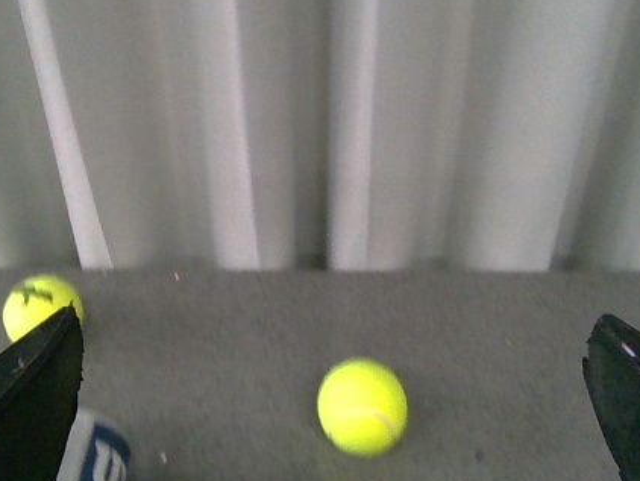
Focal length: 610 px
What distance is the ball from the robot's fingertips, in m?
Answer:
approximately 0.369 m
